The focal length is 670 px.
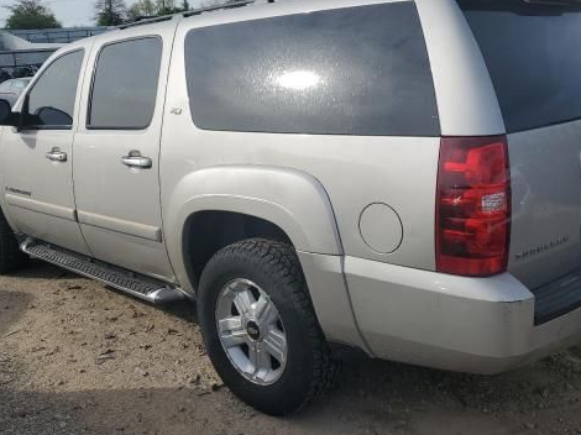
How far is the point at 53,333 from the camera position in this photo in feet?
14.6

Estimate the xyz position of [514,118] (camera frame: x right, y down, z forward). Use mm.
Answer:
(837, -371, 2481)

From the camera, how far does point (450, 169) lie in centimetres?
241

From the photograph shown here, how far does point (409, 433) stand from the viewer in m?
3.10

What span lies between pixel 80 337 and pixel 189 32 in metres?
2.10

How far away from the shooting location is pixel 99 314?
472cm

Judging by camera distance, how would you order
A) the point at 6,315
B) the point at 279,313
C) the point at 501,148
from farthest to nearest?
the point at 6,315
the point at 279,313
the point at 501,148

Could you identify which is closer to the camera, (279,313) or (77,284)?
(279,313)

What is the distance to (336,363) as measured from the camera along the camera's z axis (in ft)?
10.1

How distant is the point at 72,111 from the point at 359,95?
7.74ft

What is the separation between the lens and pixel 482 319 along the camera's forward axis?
242 centimetres

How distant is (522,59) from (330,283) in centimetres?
118

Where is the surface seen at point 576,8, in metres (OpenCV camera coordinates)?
(1.36, -0.99, 3.13)

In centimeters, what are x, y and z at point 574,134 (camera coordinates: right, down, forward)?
(114, -34, 268)

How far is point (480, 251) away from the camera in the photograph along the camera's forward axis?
2.42 metres

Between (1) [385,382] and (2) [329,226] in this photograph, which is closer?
(2) [329,226]

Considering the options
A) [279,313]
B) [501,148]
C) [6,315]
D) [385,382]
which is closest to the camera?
[501,148]

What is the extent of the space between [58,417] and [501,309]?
7.35ft

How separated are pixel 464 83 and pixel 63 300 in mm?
3666

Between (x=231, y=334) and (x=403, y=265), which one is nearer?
(x=403, y=265)

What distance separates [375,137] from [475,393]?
60.7 inches

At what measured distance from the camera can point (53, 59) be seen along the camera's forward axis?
472cm

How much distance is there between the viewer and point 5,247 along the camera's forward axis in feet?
17.8
